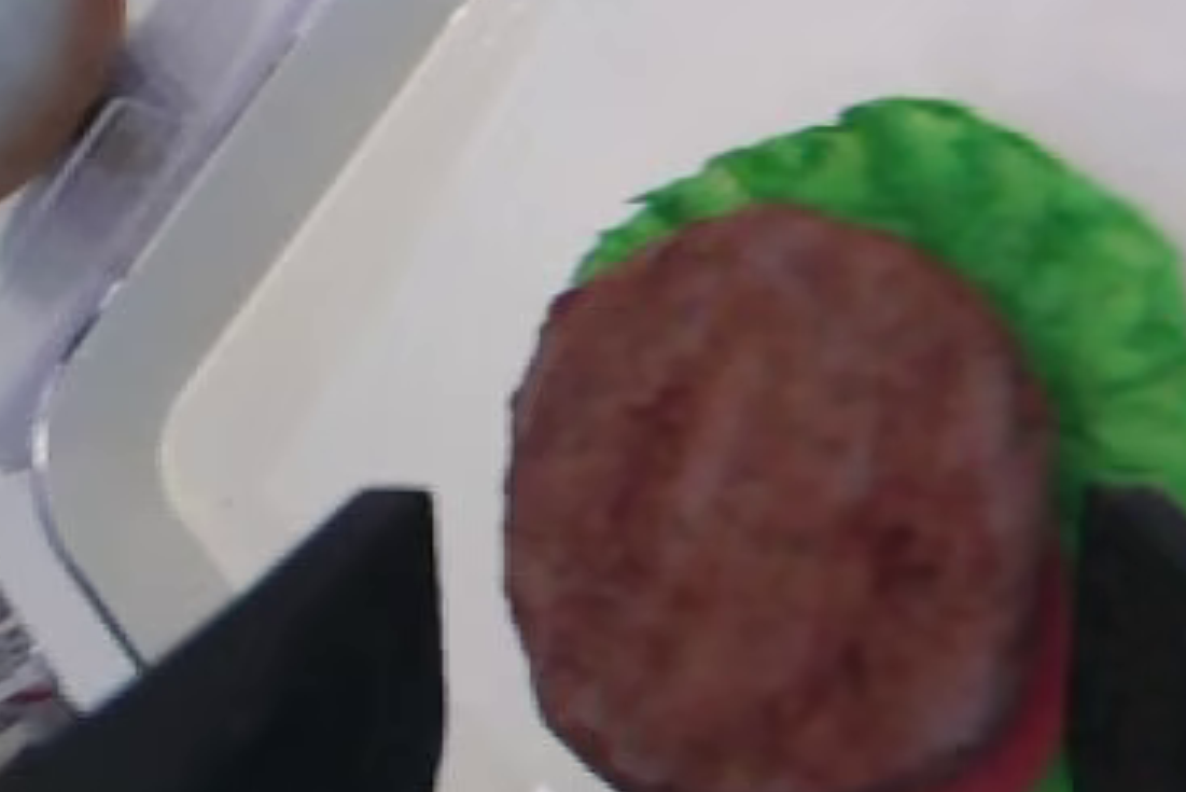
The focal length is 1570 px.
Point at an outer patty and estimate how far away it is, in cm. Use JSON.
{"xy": [725, 606], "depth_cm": 23.2}
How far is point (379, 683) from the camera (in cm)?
10.3
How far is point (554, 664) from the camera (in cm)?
24.1
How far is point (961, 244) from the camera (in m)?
0.25
